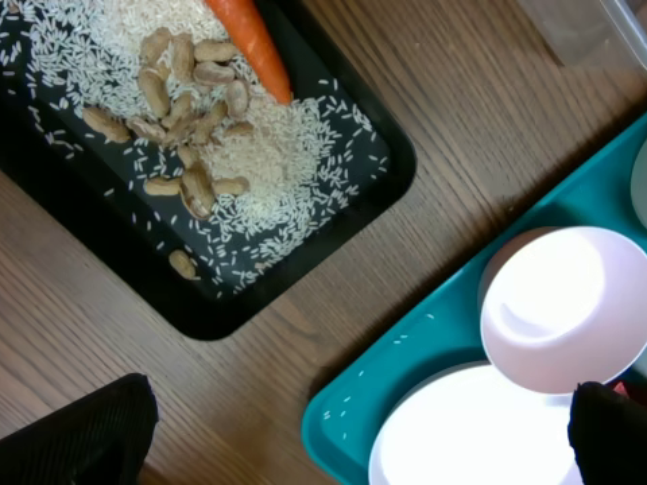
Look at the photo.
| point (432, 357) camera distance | 33 cm |
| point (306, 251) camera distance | 30 cm |
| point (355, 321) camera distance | 33 cm |
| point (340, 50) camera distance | 25 cm |
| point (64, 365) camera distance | 34 cm |
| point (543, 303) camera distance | 31 cm |
